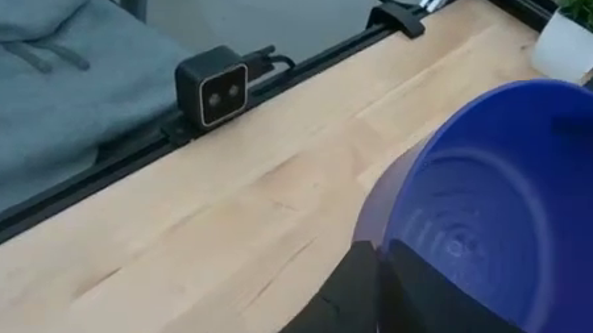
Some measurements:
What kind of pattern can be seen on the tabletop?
It has a pale wood grain with a few darker streaks.
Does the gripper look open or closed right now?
It looks closed.
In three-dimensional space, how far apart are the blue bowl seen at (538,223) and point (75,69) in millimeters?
roughly 576 mm
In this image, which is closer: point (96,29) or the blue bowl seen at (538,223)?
the blue bowl seen at (538,223)
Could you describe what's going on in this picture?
A dark gripper is at the rim of a large blue round container above a light wooden table. A small black device with two lens-like circles is mounted on a black rail along the table's edge. Grey-blue fabric is visible beyond the rail, and part of a white pot with a green plant shows in the top right corner.
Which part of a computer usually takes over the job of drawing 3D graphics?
The graphics card (GPU)
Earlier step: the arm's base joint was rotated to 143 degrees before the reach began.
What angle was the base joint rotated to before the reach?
143 degrees
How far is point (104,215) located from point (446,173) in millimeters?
roughly 225 mm
